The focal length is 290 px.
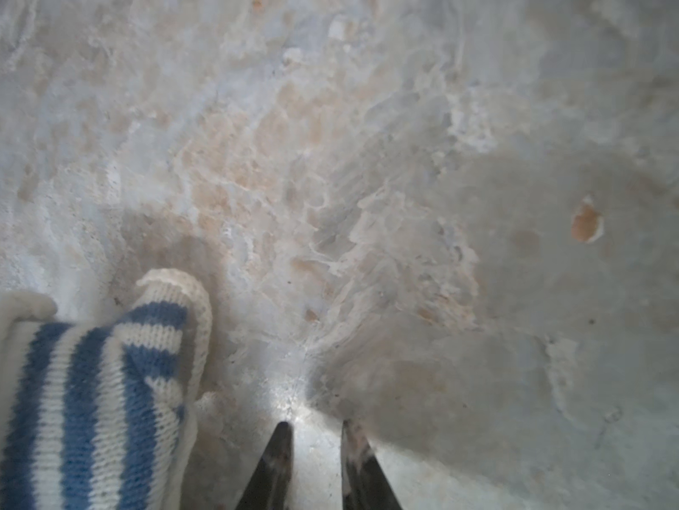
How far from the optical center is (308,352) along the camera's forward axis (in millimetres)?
105

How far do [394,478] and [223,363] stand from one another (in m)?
0.077

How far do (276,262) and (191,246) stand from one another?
0.037 meters

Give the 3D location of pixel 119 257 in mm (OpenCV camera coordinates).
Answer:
(-96, 1, 116)

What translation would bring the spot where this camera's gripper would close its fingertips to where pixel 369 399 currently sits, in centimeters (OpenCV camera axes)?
(2.1, -0.7, 1.2)

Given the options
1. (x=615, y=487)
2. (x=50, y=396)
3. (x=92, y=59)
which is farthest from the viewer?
(x=92, y=59)

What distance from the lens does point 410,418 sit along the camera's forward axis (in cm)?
10.0

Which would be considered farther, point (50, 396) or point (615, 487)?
point (615, 487)

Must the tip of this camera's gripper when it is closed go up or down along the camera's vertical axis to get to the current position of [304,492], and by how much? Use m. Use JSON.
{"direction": "down", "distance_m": 0.032}

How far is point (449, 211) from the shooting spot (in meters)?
0.095

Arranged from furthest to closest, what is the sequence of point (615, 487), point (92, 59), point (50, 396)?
point (92, 59) > point (615, 487) > point (50, 396)

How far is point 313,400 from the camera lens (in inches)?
4.16

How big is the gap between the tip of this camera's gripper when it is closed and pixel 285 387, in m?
0.022

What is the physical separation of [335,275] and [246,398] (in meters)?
0.060

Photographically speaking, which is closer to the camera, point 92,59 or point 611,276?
point 611,276

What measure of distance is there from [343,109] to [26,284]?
16.8cm

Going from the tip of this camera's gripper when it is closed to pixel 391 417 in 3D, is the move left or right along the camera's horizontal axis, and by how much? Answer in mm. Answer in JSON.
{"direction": "right", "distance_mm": 29}

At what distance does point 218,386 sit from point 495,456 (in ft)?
0.340

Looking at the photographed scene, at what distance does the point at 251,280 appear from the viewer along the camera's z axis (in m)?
0.107

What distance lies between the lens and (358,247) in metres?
0.100

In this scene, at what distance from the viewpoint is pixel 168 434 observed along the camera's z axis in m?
0.081

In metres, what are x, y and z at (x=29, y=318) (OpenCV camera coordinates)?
(-0.103, 0.019, 0.084)

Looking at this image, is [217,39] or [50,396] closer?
[50,396]

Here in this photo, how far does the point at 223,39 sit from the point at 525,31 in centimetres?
9.6

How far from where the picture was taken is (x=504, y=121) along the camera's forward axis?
9.2 centimetres

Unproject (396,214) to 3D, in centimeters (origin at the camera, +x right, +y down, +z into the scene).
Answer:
(1.8, -1.2, 9.8)

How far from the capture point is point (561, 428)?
3.68 inches
